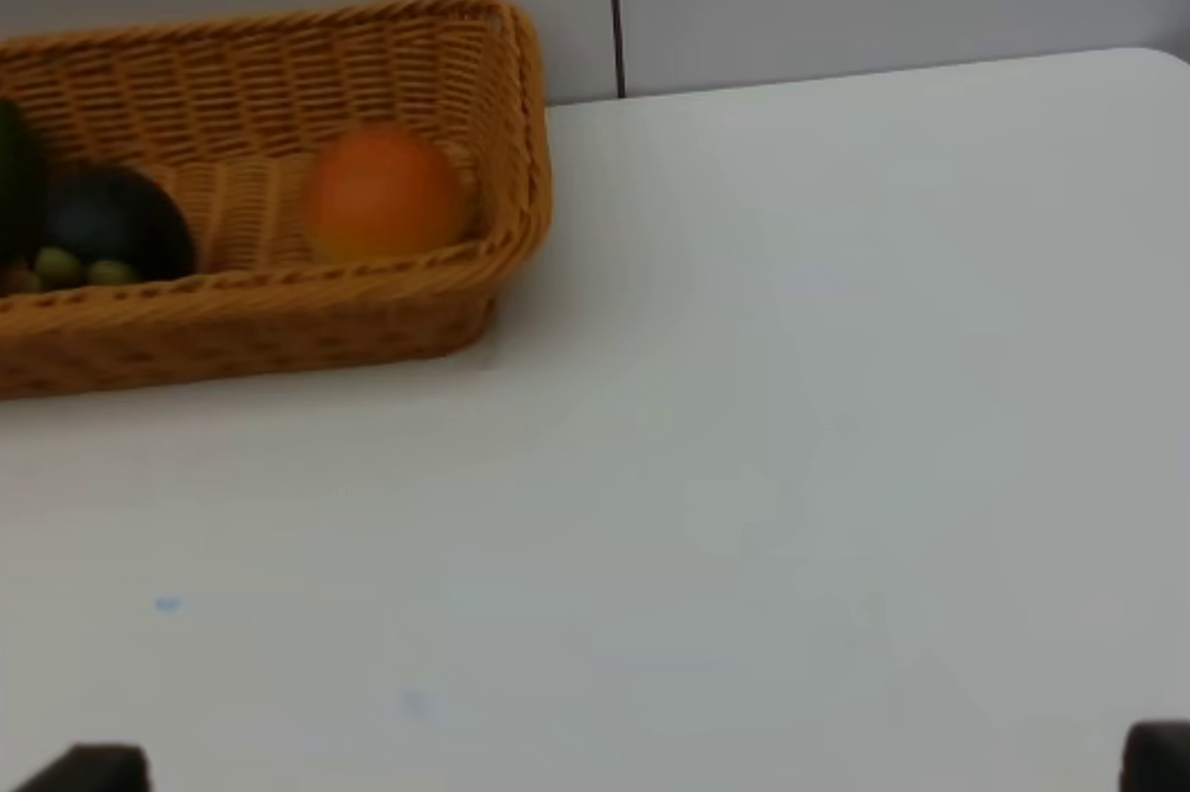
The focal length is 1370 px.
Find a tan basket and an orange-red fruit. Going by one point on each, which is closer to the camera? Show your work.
Tan basket: pixel (218, 106), depth ≈ 62.9 cm
Orange-red fruit: pixel (387, 198), depth ≈ 54.1 cm
Depths: 54.1 < 62.9
Closer to the camera: orange-red fruit
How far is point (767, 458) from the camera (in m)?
0.505
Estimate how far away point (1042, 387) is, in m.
0.520
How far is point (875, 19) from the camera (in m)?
0.657
